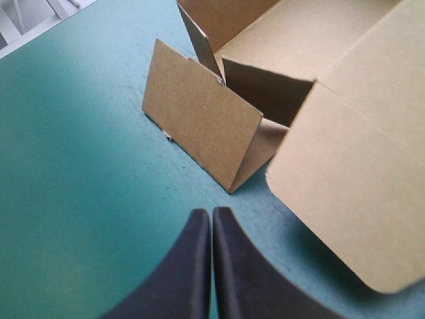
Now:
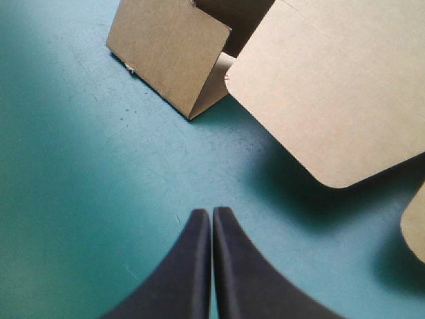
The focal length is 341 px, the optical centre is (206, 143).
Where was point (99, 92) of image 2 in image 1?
[140, 165]
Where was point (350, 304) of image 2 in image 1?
out of view
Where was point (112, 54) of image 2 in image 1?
[149, 118]
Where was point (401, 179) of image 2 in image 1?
out of view
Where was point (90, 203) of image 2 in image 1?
hidden
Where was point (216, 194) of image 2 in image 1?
hidden
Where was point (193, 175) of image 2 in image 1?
hidden
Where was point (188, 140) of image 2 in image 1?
hidden
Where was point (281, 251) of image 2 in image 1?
out of view
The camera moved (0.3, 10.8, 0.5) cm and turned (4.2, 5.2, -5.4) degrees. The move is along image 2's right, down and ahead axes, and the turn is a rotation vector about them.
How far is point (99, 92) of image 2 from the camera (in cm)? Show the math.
Same point in image 1: (140, 165)
Lens distortion: small
With the camera's turn undone = (140, 165) rotated by (-4.2, -5.2, 5.4) degrees = (104, 183)
Disparity in y = 183 - 92 = 91 px
Pixels from centre = 183 - 143 = 40 px
Depth = (focal length · move down - pixels from centre · move ahead) / disparity = (341 · 10.8 - 40 · 0.5) / 91 = (3682.8 - 20) / 91 = 3662.8 / 91 = 40.3 cm
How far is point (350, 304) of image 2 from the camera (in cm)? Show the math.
Same point in image 1: out of view, so can't triangulate
Depth ≈ 23.9 cm
